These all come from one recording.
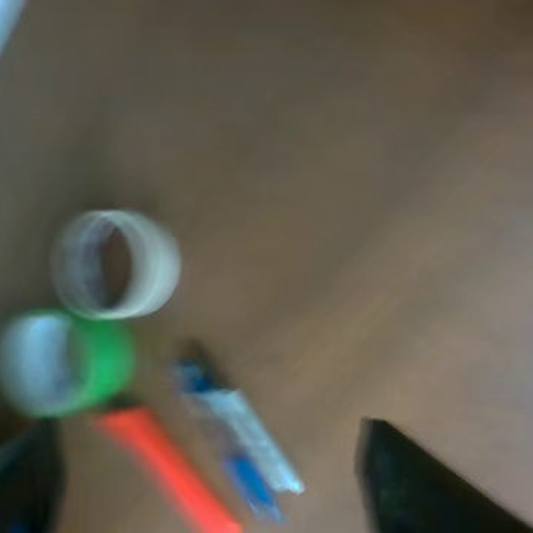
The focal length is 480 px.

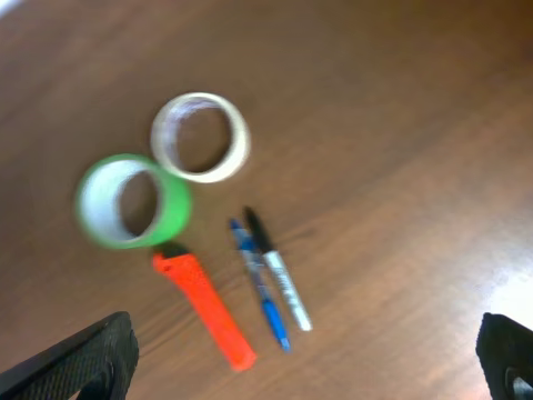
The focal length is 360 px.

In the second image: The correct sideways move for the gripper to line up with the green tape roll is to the left.
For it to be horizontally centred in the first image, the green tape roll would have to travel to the right.
